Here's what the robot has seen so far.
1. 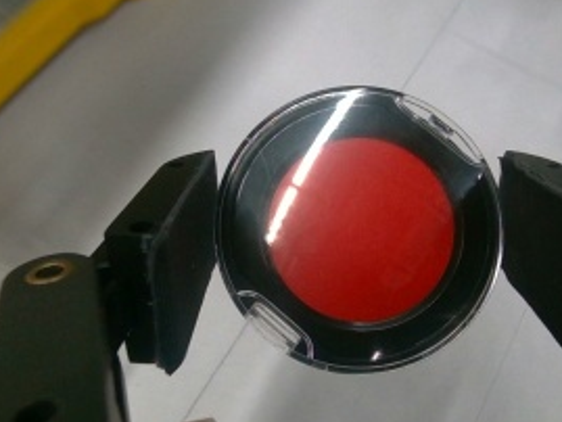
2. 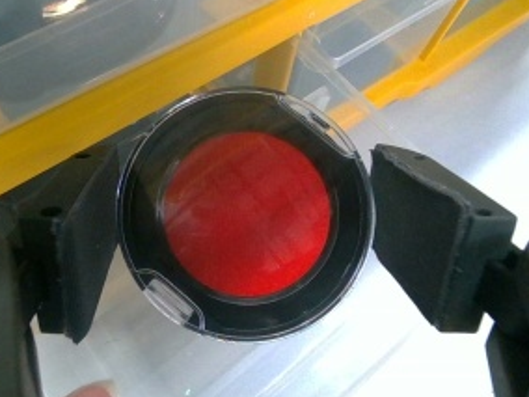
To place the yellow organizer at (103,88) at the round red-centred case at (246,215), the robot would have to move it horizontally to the right in the image.
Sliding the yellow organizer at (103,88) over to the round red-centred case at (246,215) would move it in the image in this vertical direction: down.
